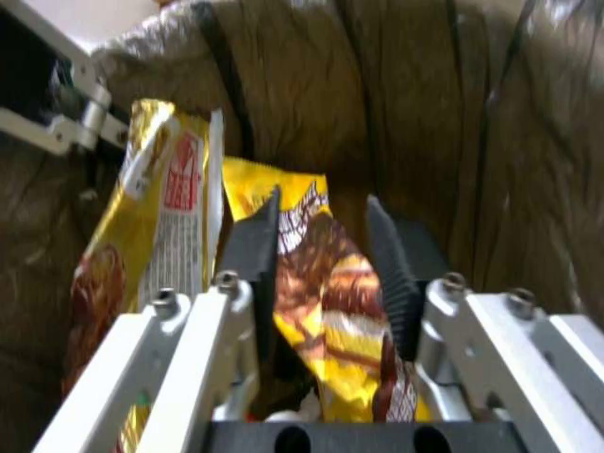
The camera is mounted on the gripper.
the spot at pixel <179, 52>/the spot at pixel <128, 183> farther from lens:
the spot at pixel <179, 52>
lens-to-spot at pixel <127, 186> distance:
0.14 m
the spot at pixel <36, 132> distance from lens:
0.13 m
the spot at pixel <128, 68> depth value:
0.16 m
